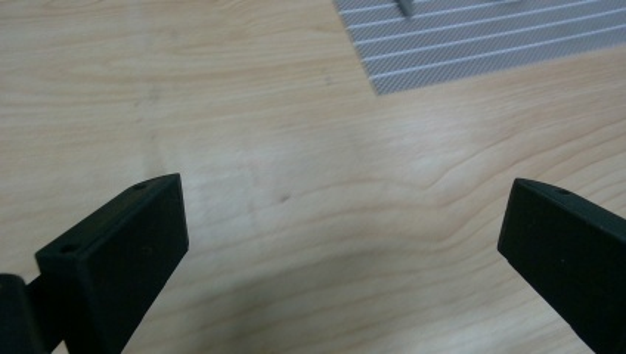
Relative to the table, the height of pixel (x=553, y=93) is 0.000 meters.
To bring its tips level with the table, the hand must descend 0.032 meters.
